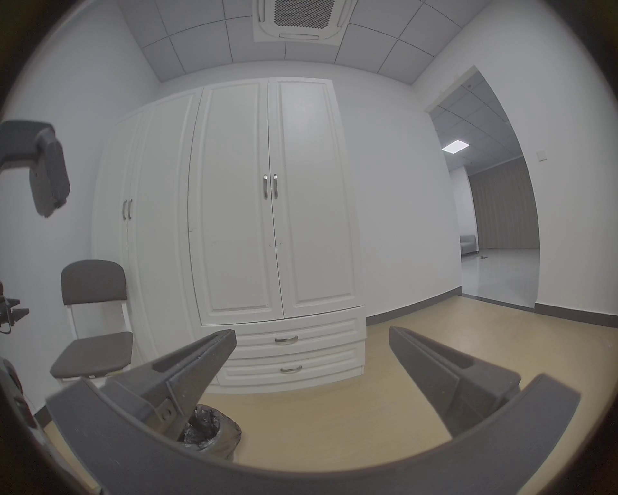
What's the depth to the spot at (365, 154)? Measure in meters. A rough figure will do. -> 1.36 m
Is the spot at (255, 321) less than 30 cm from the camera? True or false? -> false
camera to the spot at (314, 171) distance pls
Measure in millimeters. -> 744 mm
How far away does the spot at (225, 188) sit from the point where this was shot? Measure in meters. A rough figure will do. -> 0.68 m
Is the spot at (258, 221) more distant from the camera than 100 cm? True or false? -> false
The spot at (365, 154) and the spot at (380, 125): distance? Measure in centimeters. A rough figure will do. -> 45 cm
